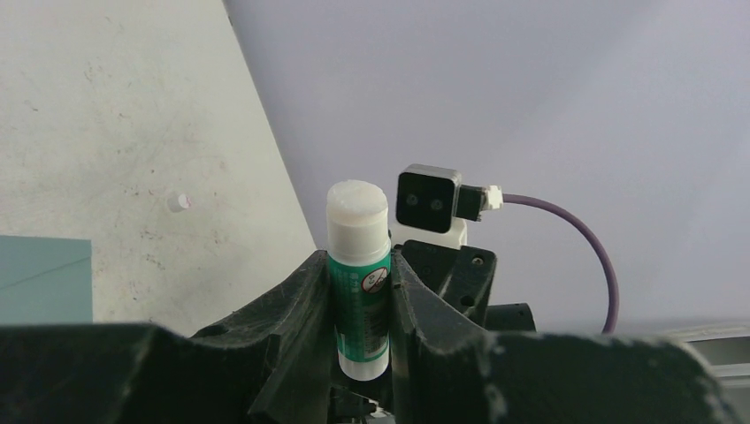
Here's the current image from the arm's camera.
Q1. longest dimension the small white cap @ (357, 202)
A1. roughly 25mm

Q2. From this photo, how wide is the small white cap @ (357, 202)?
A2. roughly 18mm

